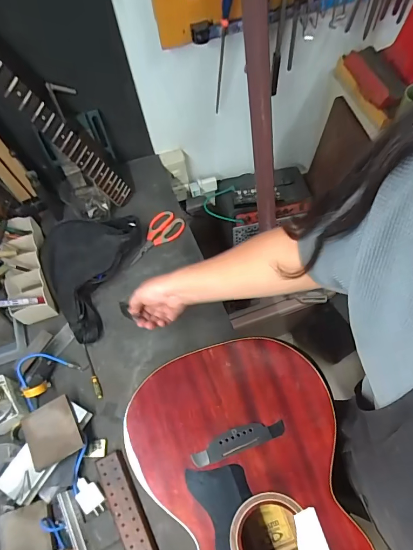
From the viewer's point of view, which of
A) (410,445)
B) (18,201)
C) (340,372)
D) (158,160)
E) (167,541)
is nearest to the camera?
(410,445)

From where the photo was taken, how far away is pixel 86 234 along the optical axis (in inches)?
33.71

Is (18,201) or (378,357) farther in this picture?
(18,201)

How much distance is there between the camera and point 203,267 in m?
0.589

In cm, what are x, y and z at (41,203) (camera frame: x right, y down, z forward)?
(-42.8, -16.8, 96.3)

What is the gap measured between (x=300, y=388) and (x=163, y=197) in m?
0.732

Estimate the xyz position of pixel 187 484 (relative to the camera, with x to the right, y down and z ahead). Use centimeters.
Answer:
(-3.4, 35.7, 51.2)

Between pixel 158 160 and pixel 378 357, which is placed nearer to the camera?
pixel 378 357

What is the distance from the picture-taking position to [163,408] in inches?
22.75

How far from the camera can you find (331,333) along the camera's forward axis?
4.775ft

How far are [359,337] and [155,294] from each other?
0.402 metres

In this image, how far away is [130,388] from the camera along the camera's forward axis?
28.04 inches

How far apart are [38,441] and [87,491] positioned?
0.458 ft

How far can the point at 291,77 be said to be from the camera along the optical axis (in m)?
0.981

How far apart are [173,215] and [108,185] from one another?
0.593ft

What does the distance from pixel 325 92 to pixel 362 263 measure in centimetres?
97.1

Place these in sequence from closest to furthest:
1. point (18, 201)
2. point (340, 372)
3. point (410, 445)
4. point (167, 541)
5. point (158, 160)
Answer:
point (410, 445)
point (167, 541)
point (18, 201)
point (158, 160)
point (340, 372)

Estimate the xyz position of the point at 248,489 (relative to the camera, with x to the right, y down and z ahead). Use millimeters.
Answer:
(70, 361, 500)

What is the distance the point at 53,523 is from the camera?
1.845ft

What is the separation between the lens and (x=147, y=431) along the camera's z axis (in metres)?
0.552

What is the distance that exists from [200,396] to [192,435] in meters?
0.072

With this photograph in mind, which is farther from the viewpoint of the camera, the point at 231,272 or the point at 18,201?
the point at 18,201

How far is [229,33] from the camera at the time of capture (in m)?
0.861
